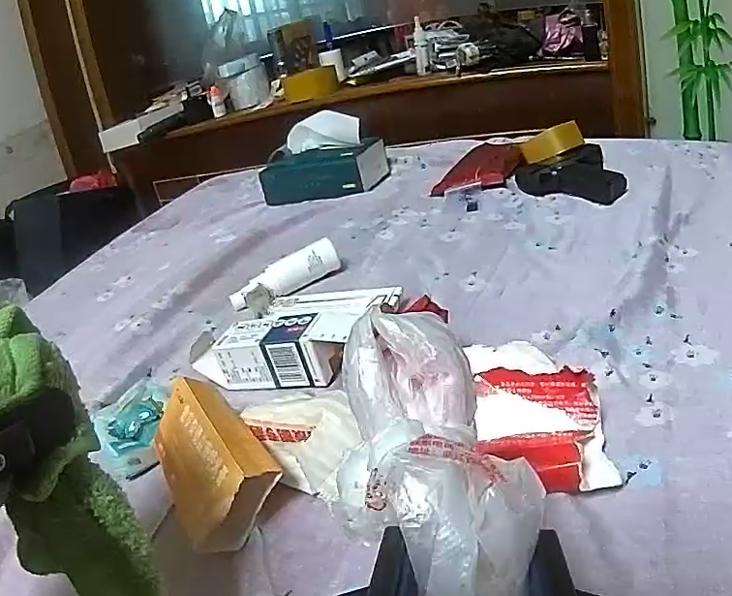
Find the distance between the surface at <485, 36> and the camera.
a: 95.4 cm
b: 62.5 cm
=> a
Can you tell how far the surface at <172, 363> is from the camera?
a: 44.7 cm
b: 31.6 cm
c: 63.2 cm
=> a
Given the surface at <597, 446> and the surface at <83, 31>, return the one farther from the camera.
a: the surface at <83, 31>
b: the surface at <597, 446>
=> a
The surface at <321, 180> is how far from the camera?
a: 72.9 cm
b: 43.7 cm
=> a
